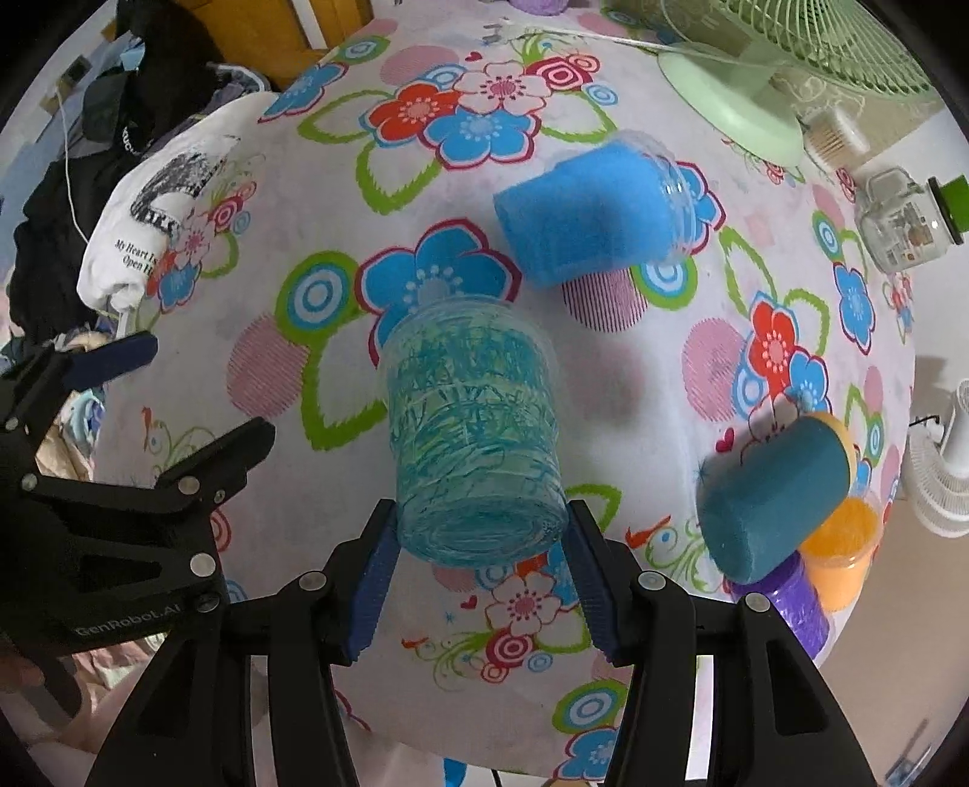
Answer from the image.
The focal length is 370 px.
Operator: Confirm or deny: the small container near <466, 367> is wider than 0.037 meters. (Y/N)
Robot: Y
Operator: Estimate the physical length of the small container near <466, 367> from the picture. Report lengths in metres. Reply in plain English.
Robot: About 0.092 meters, I think.
